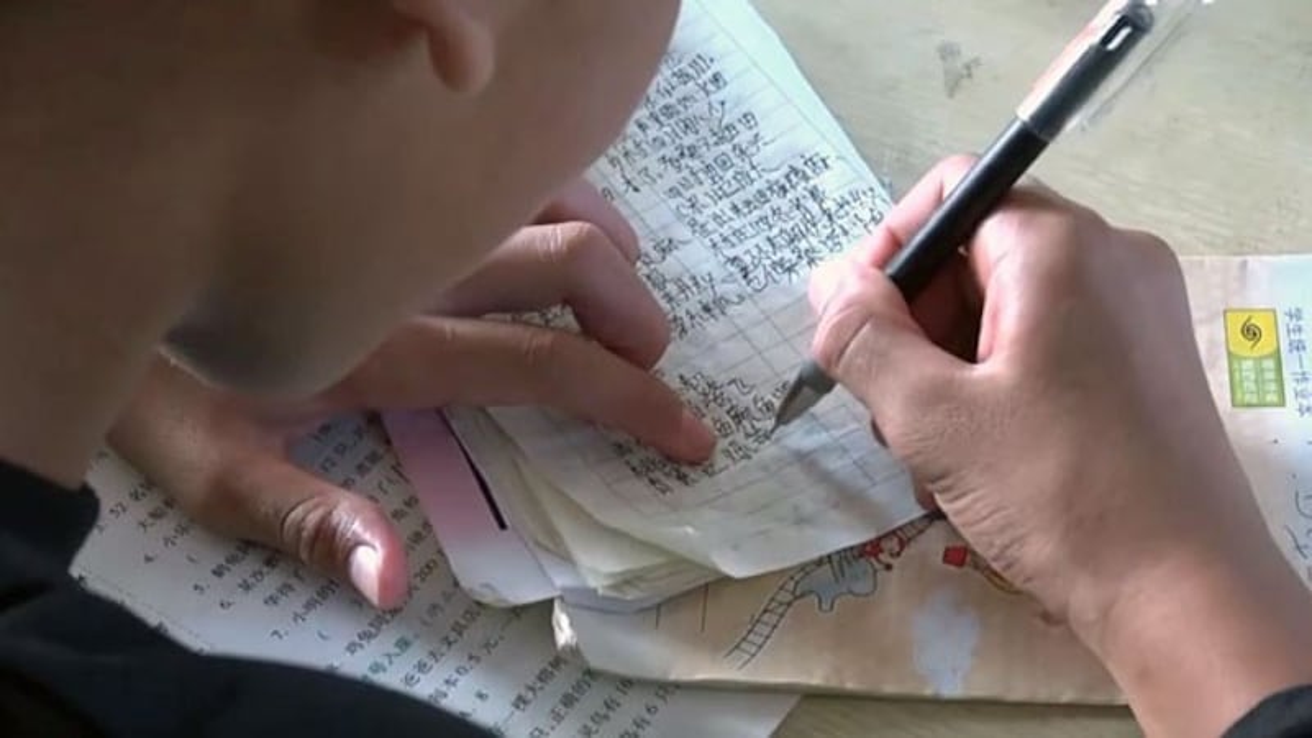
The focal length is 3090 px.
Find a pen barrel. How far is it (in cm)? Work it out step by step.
Location: (965, 209)
Edge pixels: (897, 287), (1032, 130)
Size in pixels = √((1032 − 897)² + (287 − 130)²) = 207 px
True size ≈ 5.0 cm
Distance = focal length × true size / size in pixels = 3090 × 5.0 / 207 = 74.6 cm
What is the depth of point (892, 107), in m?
0.82
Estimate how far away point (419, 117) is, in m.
0.60
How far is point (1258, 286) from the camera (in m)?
0.77
